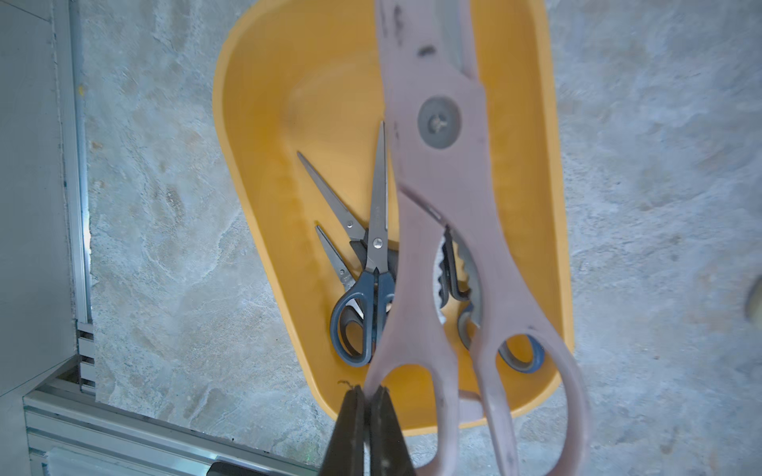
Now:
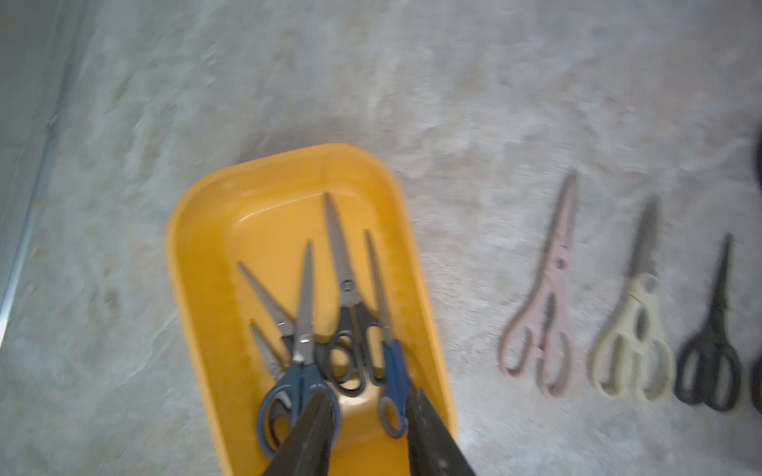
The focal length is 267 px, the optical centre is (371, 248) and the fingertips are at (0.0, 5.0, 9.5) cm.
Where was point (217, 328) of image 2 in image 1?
[281, 229]
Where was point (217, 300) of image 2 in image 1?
[278, 198]
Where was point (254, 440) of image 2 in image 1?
[328, 342]
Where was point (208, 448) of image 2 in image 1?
[283, 345]
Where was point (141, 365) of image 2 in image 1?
[212, 265]
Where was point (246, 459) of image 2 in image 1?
[322, 359]
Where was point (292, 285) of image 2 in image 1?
[361, 181]
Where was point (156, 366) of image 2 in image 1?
[226, 266]
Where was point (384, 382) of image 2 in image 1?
[467, 297]
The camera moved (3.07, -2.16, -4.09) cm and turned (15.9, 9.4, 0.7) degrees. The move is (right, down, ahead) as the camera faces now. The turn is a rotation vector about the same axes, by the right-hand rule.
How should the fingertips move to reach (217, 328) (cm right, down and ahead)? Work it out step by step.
Same point in image 1: (281, 229)
Lens distortion: small, but non-square pixels can throw off triangulation
Depth ~ 20.4 cm
Right of the camera ~ -11.8 cm
Down from the camera ~ 5.7 cm
From the fingertips = (right, down, depth) - fingertips = (-11.8, 5.7, 20.4) - (0.0, 5.0, 9.5) = (-11.8, 0.7, 10.9) cm
Between the fingers? no
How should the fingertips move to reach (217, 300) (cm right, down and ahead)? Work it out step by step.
Same point in image 1: (278, 198)
Lens distortion: small, but non-square pixels can throw off triangulation
Depth ~ 21.3 cm
Right of the camera ~ -12.3 cm
Down from the camera ~ 3.9 cm
From the fingertips = (right, down, depth) - fingertips = (-12.3, 3.9, 21.3) - (0.0, 5.0, 9.5) = (-12.3, -1.1, 11.8) cm
Between the fingers? no
